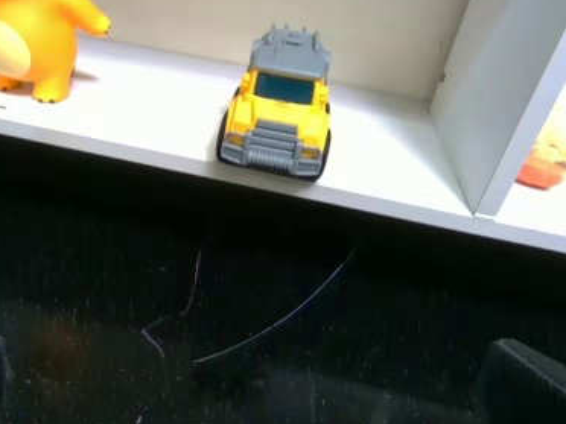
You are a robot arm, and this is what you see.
Looking from the camera, should the label 'the yellow toy truck is on the left of the orange plush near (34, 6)' be rejected?
Yes
In a left-right flipped copy of this picture, which side would the orange plush be on relative to the yellow toy truck, right or left?
Right
In top-left-origin pixel coordinates, is the y of the yellow toy truck minus the y of the orange plush positive or negative?
Positive
